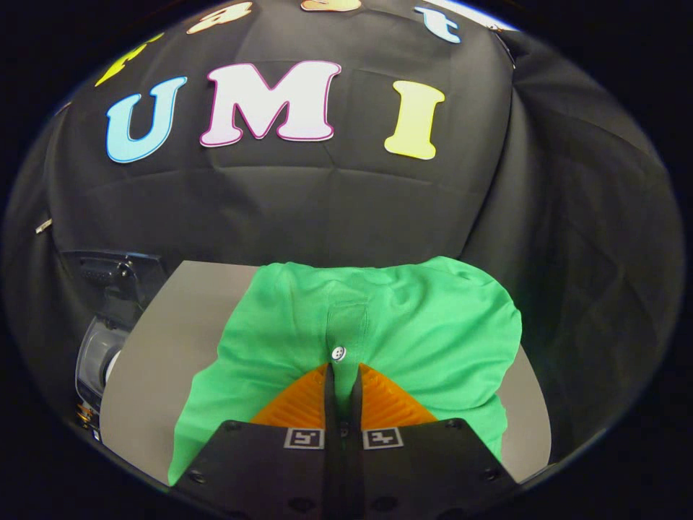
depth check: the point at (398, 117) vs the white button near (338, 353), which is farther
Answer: The point at (398, 117)
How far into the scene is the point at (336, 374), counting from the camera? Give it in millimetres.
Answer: 125 millimetres
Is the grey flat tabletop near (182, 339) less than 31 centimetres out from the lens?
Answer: Yes
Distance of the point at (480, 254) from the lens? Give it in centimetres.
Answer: 67.3 centimetres
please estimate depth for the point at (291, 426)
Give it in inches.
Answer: 2.8 inches
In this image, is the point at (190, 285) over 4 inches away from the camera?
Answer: Yes
